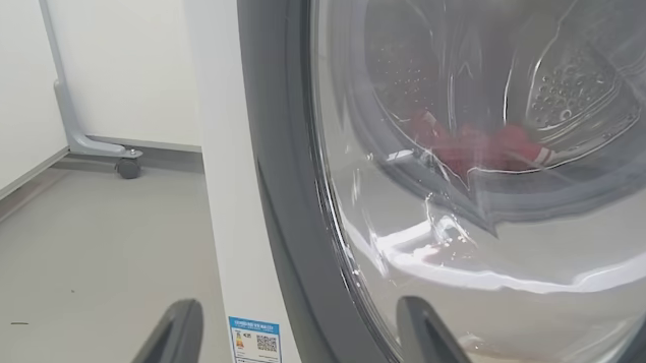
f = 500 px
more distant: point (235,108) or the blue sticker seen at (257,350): the blue sticker seen at (257,350)
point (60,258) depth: 83.0 cm
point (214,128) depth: 43.8 cm
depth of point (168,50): 96.6 cm
